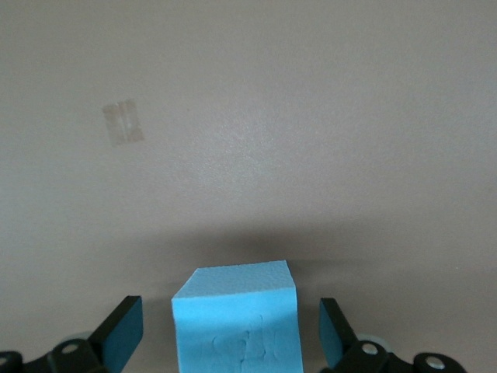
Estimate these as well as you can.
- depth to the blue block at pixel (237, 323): 5.1 inches
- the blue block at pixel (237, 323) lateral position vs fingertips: 0.2 inches right
